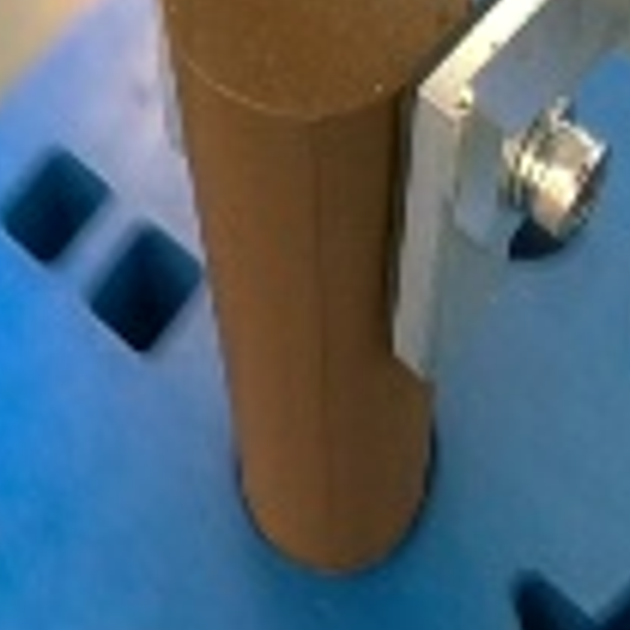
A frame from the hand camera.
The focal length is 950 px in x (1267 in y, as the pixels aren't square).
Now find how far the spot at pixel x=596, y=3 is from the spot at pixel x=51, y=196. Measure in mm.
approximately 173 millimetres
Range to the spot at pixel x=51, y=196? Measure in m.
approximately 0.251 metres
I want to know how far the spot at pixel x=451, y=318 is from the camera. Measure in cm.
approximately 13.1 centimetres
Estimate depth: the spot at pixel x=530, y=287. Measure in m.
approximately 0.219 metres
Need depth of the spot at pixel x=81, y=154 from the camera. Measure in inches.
approximately 9.6 inches
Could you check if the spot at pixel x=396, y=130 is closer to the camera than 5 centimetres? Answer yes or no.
no
